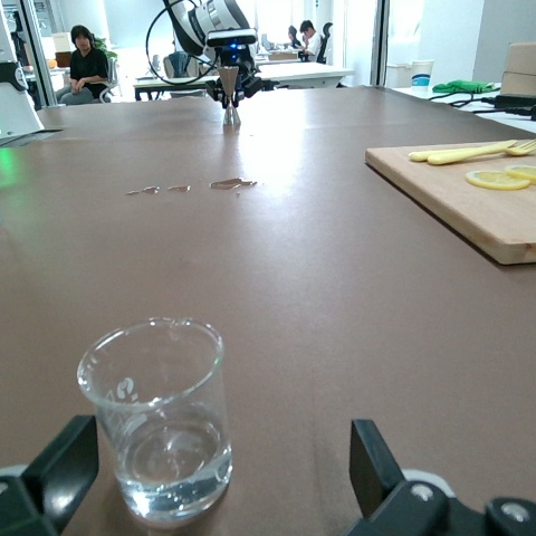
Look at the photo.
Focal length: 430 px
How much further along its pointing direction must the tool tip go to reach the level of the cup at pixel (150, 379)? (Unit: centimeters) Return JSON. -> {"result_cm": 1.0}
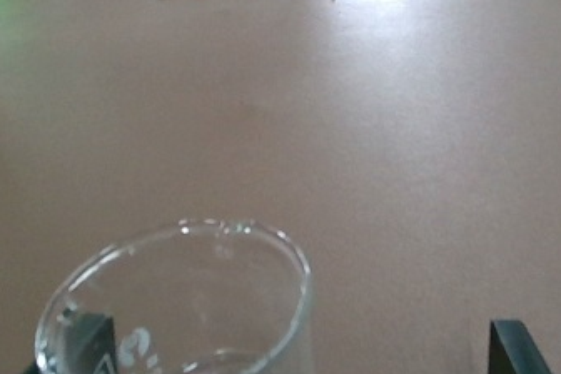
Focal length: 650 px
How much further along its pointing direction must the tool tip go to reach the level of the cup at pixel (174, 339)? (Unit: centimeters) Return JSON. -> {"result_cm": 1.0}
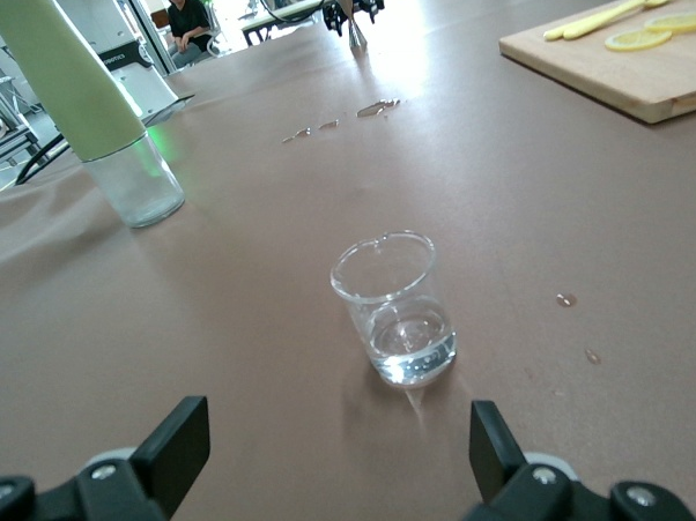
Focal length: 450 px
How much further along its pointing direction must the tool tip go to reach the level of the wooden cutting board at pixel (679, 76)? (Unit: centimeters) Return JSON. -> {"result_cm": 21.6}
